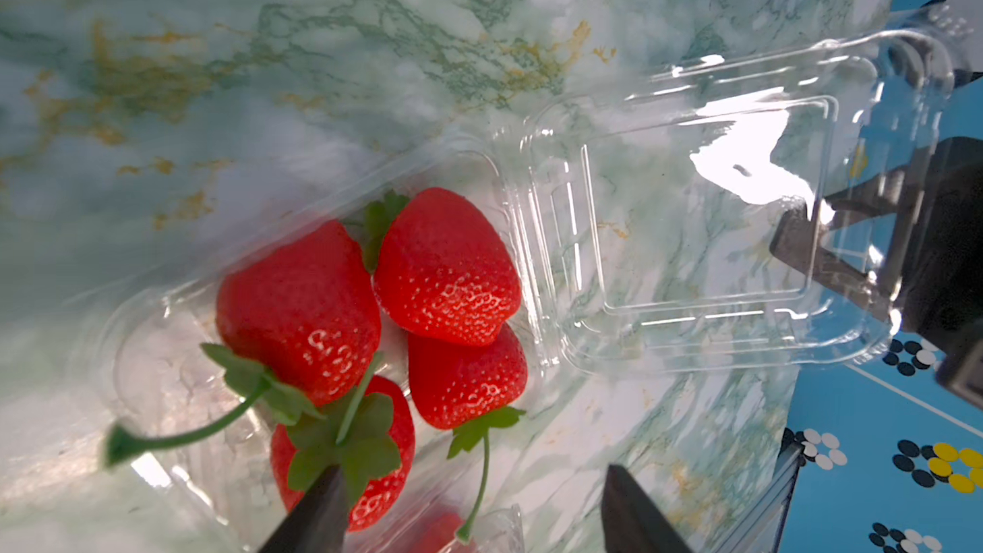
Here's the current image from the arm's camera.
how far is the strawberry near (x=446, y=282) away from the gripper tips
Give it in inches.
2in
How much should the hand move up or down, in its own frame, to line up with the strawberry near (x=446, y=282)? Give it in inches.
up: 1in
